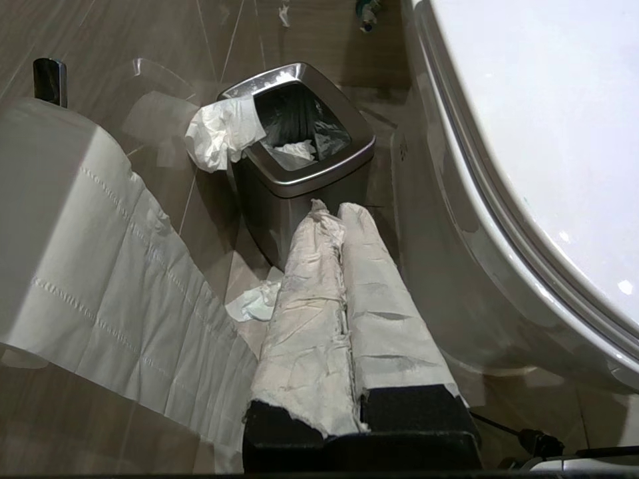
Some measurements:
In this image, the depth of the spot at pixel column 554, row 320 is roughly 36 centimeters.
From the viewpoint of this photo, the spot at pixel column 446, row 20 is 48 centimeters away.
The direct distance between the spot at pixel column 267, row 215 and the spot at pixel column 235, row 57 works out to 35 centimeters.
